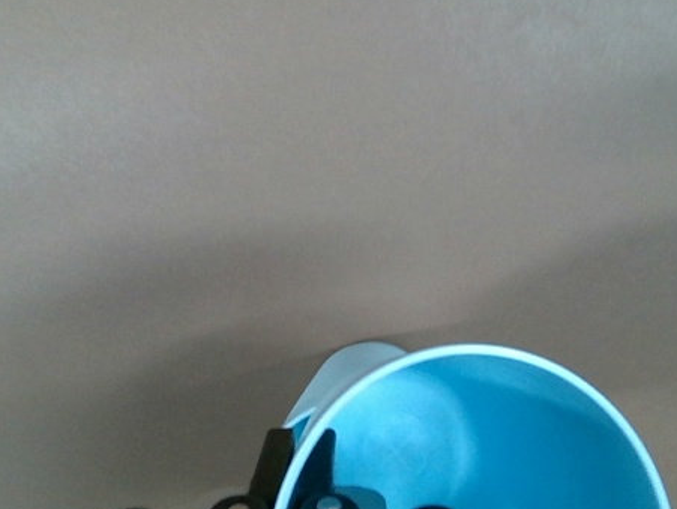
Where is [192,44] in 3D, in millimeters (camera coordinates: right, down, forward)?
(-62, -90, 246)

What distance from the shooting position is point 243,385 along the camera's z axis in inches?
10.96

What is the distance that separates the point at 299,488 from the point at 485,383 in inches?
2.96

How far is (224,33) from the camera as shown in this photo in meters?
0.245

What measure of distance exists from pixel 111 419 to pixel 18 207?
11.1 centimetres

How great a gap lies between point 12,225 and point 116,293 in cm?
5.8

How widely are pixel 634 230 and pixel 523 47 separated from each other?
9.2cm

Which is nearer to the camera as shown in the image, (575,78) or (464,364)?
(464,364)

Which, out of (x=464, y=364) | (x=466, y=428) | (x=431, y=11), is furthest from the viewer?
(x=431, y=11)

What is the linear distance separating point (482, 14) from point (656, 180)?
0.102 m

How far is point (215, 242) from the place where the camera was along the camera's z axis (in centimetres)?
26.4

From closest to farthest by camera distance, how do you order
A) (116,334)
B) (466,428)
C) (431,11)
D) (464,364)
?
(464,364) < (466,428) < (431,11) < (116,334)

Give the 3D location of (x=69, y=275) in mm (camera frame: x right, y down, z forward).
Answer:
(-127, 10, 273)

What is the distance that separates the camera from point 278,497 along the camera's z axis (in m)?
0.124

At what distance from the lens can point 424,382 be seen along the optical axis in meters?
0.204

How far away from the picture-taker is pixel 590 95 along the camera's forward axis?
239mm

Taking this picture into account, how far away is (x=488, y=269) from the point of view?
0.259m

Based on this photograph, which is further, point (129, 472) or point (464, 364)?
point (129, 472)

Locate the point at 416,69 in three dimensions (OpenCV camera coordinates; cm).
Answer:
(3.3, -7.8, 24.3)

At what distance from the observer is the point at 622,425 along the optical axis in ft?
0.449

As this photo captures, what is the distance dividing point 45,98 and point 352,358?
17.8 centimetres

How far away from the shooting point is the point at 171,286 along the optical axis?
0.270m

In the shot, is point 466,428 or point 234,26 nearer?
point 466,428
